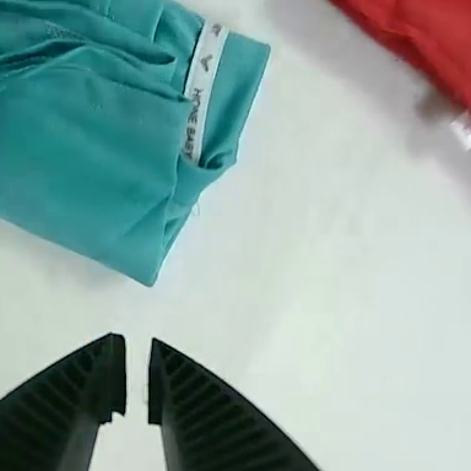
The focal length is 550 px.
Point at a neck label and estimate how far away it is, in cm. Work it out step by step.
Pixel: (204, 72)
Endpoints: (185, 156), (215, 23)
Size in pixels = sqrt((215 - 185)^2 + (156 - 23)^2) = 136 px
True size: about 5.5 cm
Distance = focal length * true size / size in pixels = 550 * 5.5 / 136 = 22.2 cm
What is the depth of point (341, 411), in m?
0.269
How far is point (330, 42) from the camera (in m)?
0.237
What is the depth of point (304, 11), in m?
0.234
